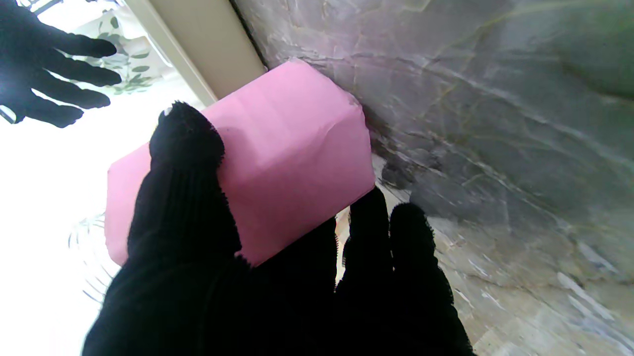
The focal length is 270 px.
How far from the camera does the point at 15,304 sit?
0.453 metres

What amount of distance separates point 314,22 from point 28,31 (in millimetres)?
320

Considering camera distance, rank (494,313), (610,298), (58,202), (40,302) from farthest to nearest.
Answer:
1. (58,202)
2. (40,302)
3. (494,313)
4. (610,298)

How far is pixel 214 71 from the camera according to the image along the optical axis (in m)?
0.147

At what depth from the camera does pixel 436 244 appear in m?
0.148

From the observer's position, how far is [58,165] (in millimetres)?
674

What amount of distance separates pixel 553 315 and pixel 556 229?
53 millimetres

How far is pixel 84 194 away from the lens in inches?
24.25

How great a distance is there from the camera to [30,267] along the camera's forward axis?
50.2 centimetres

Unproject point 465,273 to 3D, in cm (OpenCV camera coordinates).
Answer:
(8.2, 4.8, 14.1)

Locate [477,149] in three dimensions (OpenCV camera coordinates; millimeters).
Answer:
(49, -9, 79)

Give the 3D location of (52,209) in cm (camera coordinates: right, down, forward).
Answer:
(-57.3, 6.2, 59.5)

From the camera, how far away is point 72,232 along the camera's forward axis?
0.552 m

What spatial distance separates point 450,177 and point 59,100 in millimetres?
362

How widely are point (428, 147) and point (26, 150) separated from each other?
101.2cm

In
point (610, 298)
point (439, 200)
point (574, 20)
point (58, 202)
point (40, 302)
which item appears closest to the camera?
point (574, 20)

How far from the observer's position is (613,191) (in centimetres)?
5.5

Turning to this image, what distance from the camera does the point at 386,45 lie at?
0.268 ft

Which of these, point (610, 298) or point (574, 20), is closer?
point (574, 20)

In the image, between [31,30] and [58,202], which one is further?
[58,202]

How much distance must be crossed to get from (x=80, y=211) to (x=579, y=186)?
77.2 centimetres

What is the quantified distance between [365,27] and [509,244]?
0.089m

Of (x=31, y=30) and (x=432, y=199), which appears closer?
(x=432, y=199)
